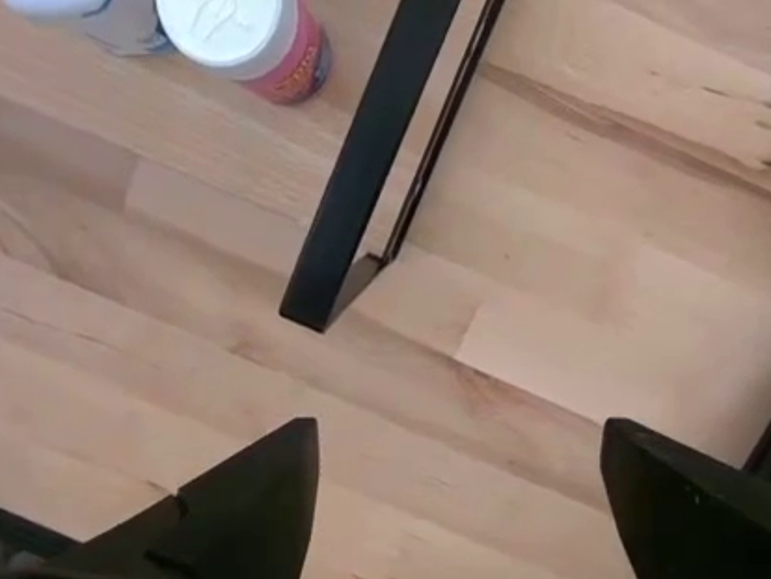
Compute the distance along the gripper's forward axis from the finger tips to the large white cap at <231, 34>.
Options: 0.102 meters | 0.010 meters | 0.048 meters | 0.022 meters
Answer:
0.102 meters
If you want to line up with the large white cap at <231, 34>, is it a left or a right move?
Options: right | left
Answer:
left
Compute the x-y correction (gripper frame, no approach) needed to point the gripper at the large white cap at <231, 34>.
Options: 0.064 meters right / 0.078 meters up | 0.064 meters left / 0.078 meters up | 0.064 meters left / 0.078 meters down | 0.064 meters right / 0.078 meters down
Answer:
0.064 meters left / 0.078 meters up
